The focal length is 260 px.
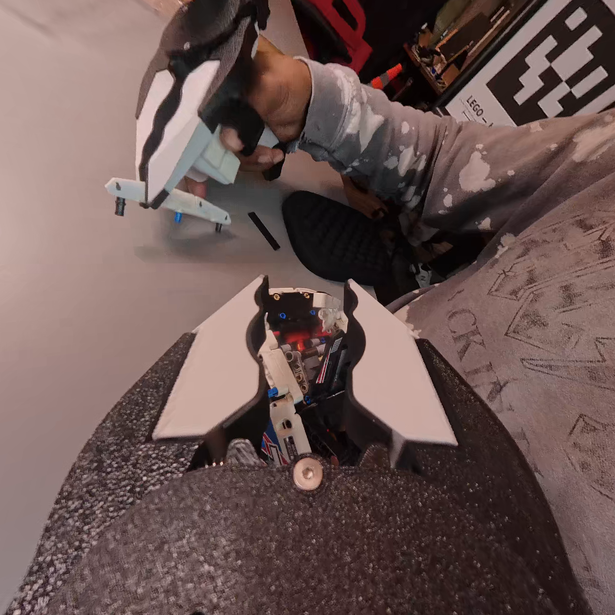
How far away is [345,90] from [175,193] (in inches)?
7.74

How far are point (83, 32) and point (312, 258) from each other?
302 mm

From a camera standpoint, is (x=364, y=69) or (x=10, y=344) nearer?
(x=10, y=344)

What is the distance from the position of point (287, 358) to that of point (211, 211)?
13.8 cm

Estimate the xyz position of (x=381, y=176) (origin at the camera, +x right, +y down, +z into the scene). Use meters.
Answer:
(0.095, -0.169, 0.334)

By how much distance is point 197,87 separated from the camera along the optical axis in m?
0.169

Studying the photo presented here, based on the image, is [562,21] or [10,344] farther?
[562,21]

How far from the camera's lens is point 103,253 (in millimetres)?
175

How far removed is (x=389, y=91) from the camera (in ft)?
8.330

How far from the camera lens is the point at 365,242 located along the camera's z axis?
367mm

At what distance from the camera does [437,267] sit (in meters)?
2.086

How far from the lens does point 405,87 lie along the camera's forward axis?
2.570m

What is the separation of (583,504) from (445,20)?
239.71 inches

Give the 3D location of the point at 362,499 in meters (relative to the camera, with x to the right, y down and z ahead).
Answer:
(0.010, 0.036, 0.048)

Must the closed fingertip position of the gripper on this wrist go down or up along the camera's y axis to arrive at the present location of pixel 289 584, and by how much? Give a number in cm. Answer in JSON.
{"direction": "down", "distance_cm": 5.6}

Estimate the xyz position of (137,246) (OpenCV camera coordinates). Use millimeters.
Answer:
(-126, -45, 191)

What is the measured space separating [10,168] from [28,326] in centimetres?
10.8

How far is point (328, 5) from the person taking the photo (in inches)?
29.83

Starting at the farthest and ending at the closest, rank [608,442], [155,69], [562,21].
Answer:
[562,21] > [155,69] > [608,442]

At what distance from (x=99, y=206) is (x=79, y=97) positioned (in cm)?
11.0

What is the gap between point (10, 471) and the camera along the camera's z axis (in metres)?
0.115

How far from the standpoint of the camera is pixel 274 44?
44.0 cm

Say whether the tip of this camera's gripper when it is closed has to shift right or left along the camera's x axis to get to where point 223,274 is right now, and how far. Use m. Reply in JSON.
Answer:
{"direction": "left", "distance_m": 0.074}

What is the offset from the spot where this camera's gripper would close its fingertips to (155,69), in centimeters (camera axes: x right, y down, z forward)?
(-11.5, -16.5, 4.3)

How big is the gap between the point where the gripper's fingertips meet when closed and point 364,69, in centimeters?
115.9

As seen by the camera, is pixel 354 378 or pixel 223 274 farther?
pixel 223 274

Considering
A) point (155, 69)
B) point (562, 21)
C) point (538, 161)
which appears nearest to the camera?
point (155, 69)
